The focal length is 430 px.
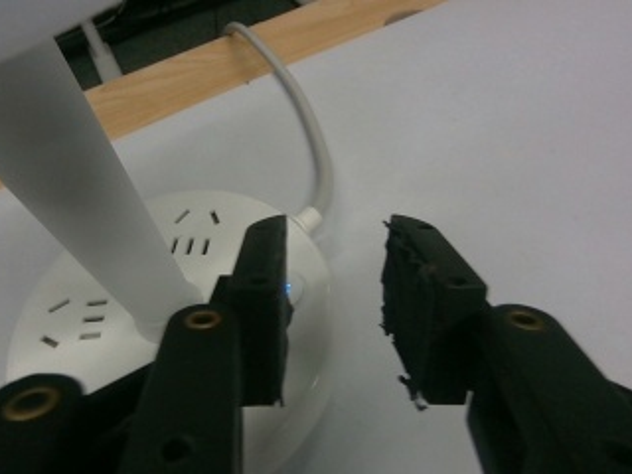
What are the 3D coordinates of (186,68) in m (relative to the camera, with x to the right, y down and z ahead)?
(-0.100, -0.130, 0.324)

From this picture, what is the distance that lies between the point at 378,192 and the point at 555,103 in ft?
0.396

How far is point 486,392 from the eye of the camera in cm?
7.0

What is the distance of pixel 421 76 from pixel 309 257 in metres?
0.166

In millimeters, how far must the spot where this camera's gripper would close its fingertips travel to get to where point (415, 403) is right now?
72

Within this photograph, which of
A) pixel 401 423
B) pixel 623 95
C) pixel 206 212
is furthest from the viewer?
pixel 623 95

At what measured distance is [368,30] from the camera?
1.027ft

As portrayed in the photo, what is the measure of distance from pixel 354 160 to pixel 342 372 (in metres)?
0.113

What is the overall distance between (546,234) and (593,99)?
105 millimetres

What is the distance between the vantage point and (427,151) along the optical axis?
9.05 inches

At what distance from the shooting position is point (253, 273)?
82 millimetres

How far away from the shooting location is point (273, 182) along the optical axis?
8.78 inches

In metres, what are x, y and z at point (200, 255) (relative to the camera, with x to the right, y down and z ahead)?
(-0.044, 0.007, 0.162)

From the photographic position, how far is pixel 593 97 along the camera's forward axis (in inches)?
9.70

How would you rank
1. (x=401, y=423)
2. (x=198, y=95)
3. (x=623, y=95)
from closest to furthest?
(x=401, y=423)
(x=623, y=95)
(x=198, y=95)

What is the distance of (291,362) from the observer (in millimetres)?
138

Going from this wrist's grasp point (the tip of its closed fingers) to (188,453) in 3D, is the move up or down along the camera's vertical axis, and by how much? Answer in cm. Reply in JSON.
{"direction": "down", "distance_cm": 1.7}

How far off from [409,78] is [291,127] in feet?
0.272

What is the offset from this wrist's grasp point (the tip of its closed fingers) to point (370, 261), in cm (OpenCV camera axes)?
(1.9, 0.3, 7.8)

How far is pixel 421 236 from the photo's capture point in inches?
3.76

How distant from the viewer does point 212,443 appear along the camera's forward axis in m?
0.048

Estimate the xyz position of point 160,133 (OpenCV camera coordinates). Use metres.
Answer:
(-0.093, -0.062, 0.252)

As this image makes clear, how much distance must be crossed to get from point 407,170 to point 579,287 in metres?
0.093

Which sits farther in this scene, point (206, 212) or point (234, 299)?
point (206, 212)

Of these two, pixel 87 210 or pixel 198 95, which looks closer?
pixel 87 210

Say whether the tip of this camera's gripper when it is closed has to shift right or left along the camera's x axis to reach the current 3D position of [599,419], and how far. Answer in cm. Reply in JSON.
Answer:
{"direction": "right", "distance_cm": 2.9}

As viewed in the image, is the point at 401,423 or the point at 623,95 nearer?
the point at 401,423
